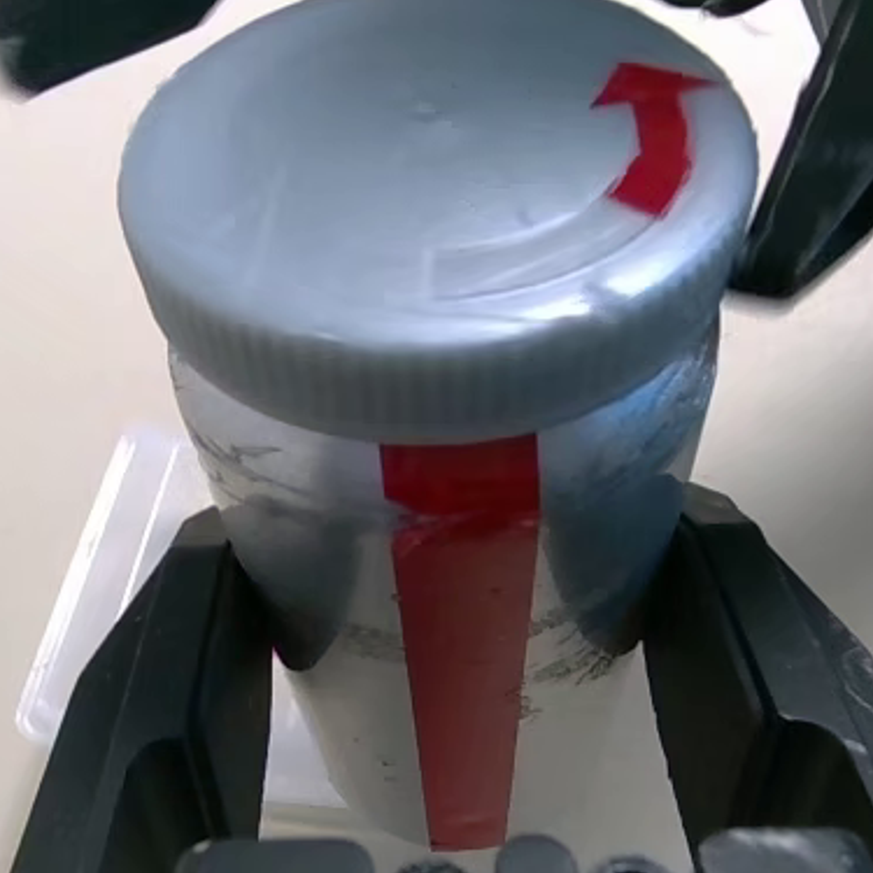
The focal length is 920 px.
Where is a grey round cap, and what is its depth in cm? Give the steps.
Pixel: (408, 229)
Opposite edges: (119, 209), (748, 209)
Span in the image = 748 − 119 = 629 px
Actual span ≈ 4.8 cm
Distance = focal length × actual span / span in the image = 920 × 4.8 / 629 = 7.0 cm
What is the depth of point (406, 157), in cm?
7.1
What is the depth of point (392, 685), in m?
0.098
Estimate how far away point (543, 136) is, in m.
0.072
